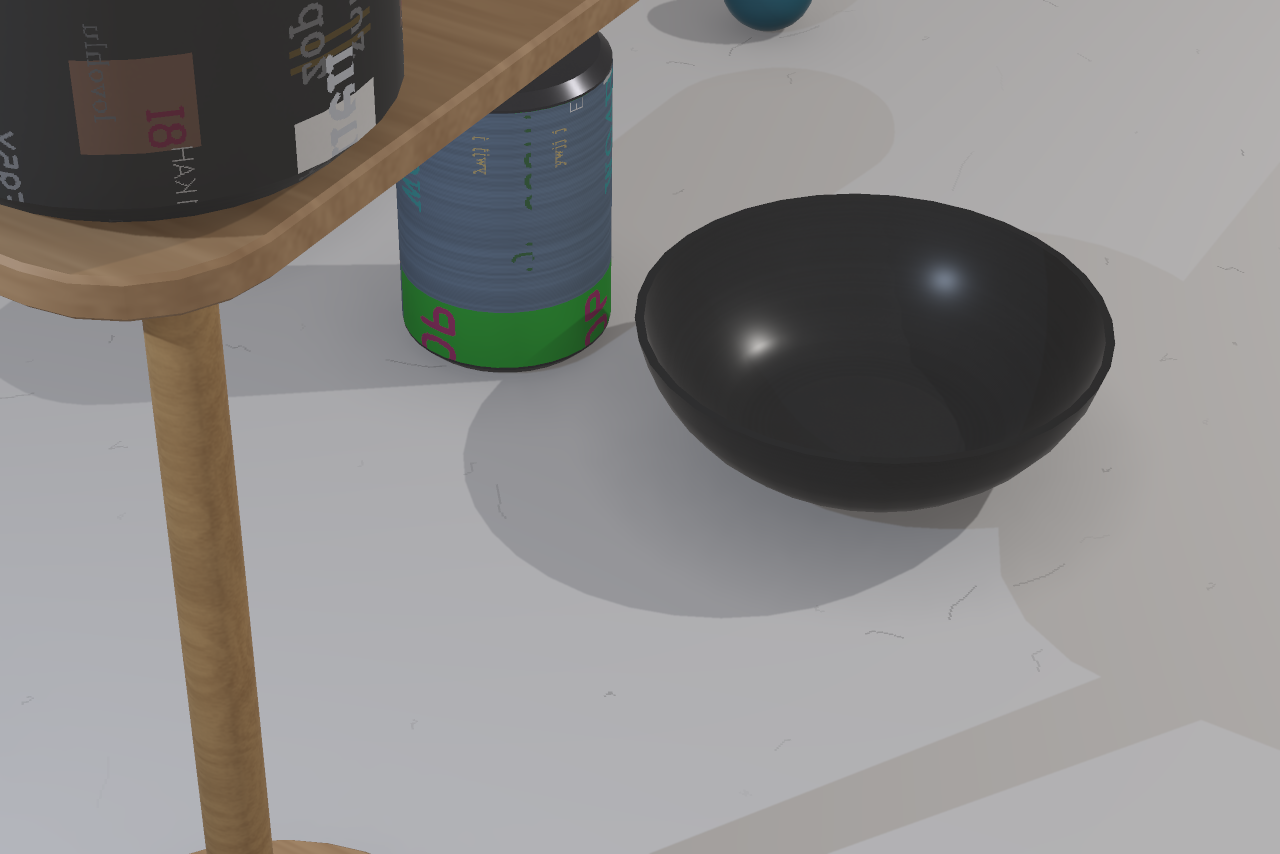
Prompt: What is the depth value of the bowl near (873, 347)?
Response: Depth: 908 millimetres.

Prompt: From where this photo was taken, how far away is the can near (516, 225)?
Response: Somewhere near 865 millimetres.

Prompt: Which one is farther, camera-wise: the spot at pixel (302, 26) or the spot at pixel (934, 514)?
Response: That would be the spot at pixel (934, 514).

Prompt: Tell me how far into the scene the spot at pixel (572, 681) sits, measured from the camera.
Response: I'd say 778 millimetres.

